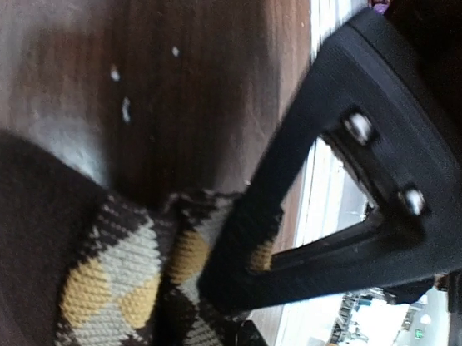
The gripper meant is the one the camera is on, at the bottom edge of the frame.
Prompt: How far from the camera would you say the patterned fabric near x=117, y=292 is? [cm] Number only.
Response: 5.6

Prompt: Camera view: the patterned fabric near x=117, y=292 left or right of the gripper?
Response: left

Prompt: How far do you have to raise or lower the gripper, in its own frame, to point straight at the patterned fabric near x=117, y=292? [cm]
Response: 4.3 up

